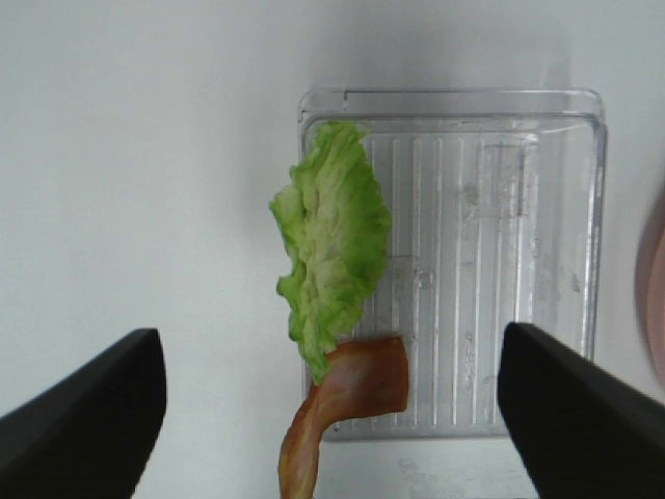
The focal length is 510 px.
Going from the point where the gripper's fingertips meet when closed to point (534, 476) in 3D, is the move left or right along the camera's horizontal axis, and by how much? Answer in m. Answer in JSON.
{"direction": "right", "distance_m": 0.042}

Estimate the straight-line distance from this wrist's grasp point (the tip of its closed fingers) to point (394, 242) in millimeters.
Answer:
160

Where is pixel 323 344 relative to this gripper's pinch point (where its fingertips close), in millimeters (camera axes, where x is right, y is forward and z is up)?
(-3, 129, -26)

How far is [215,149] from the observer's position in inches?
10.39

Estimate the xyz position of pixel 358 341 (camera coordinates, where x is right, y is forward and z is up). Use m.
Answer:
(0.015, 0.280, -0.063)

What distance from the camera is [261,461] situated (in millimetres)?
289

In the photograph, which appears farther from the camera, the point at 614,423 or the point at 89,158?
the point at 89,158

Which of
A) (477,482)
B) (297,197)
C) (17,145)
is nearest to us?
(297,197)

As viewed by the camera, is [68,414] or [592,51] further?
[592,51]

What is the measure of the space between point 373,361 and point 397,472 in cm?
7.0

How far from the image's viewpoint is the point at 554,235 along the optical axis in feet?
0.918

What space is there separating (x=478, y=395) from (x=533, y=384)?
0.661 feet

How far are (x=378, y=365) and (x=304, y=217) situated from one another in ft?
0.392

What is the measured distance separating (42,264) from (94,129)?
0.246 feet

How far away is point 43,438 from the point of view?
0.074 metres

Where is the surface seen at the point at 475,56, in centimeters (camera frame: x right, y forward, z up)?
(7.4, 26.5, 8.7)

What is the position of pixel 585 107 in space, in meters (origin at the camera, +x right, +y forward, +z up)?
(0.134, 0.272, 0.063)

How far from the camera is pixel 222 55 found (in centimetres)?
25.8

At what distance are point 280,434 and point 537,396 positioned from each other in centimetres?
21.3

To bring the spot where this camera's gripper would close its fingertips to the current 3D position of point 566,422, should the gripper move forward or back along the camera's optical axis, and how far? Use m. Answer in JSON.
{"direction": "back", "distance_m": 0.029}

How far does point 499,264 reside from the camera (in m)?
0.280

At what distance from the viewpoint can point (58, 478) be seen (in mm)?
76

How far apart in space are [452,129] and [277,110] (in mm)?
91

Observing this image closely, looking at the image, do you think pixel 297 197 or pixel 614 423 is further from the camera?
pixel 297 197

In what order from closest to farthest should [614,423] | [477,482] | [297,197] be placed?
[614,423], [297,197], [477,482]

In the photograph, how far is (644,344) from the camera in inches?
11.51

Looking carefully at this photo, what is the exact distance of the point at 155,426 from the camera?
113 mm
